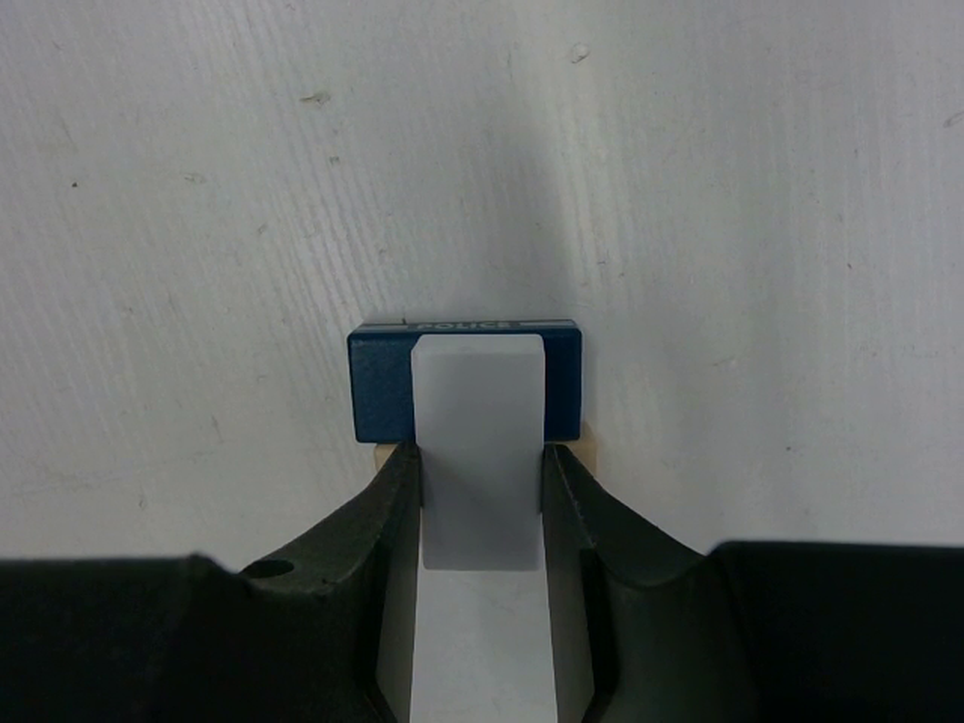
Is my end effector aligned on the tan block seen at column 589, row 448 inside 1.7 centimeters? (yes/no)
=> no
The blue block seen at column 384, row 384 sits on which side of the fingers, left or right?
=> left
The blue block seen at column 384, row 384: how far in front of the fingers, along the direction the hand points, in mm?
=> 11 millimeters
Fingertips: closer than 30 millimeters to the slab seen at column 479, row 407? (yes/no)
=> yes
